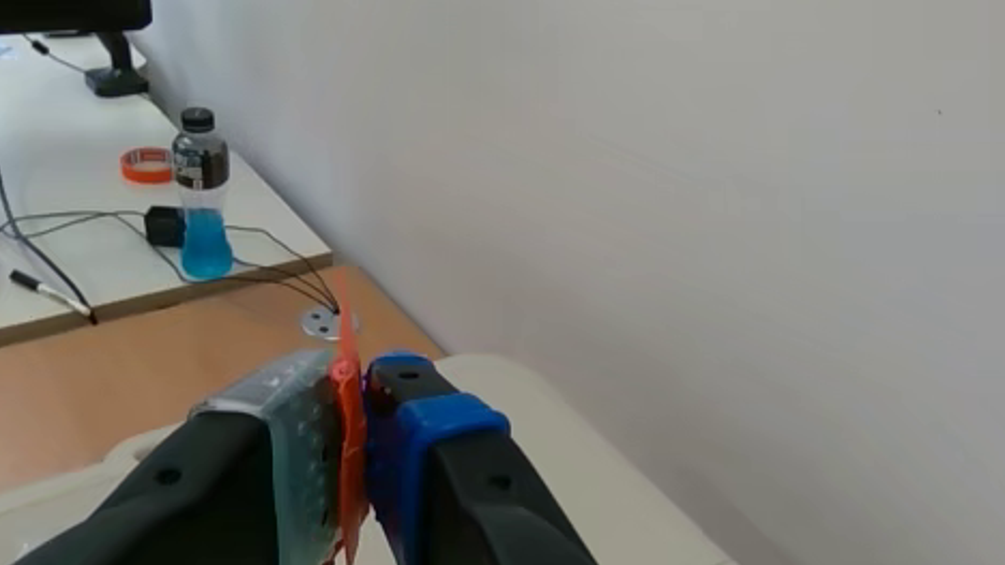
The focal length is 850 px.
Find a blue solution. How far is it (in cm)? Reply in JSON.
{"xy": [205, 256], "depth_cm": 112.9}
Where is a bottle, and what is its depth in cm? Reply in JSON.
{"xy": [200, 160], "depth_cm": 103.4}
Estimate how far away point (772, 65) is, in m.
0.600
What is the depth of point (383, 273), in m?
1.161
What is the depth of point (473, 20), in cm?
85.4
